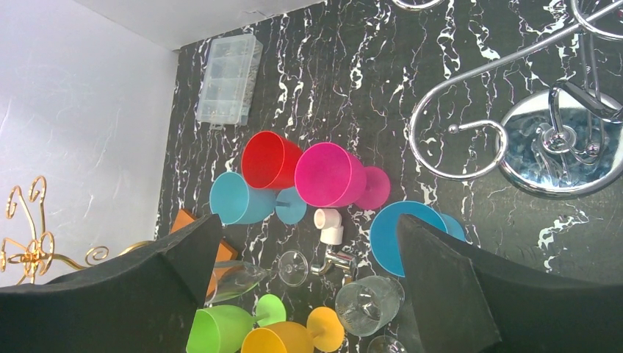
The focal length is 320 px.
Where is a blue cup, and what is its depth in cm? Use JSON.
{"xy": [250, 204], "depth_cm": 47.2}
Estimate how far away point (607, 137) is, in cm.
37.5
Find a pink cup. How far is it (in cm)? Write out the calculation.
Position in the image: (330, 174)
Opposite edges: (330, 143), (330, 207)
Apparent span = 207 - 143 = 64 px
Real span ≈ 8.3 cm
Depth = focal length * real span / apparent span = 320 * 8.3 / 64 = 41.5 cm
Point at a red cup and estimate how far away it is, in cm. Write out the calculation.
Position in the image: (271, 154)
Opposite edges: (264, 188), (276, 134)
Apparent span = sqrt((276 - 264)^2 + (188 - 134)^2) = 55 px
Real span ≈ 8.3 cm
Depth = focal length * real span / apparent span = 320 * 8.3 / 55 = 48.3 cm
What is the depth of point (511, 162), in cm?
42.7
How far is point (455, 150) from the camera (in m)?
0.482
